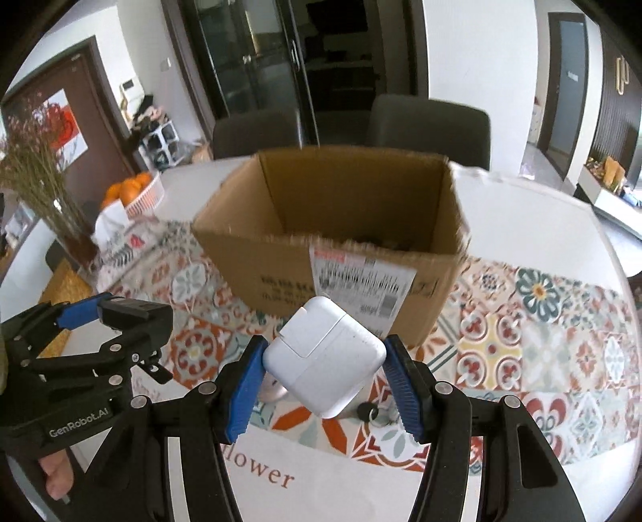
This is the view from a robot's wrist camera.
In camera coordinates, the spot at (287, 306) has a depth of 274 millimeters.
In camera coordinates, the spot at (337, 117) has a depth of 2792 millimeters.
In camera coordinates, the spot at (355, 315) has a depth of 236 millimeters.
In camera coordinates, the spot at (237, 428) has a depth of 67 millimeters.
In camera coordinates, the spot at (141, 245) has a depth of 440 millimeters.
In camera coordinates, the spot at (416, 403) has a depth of 67 millimeters.
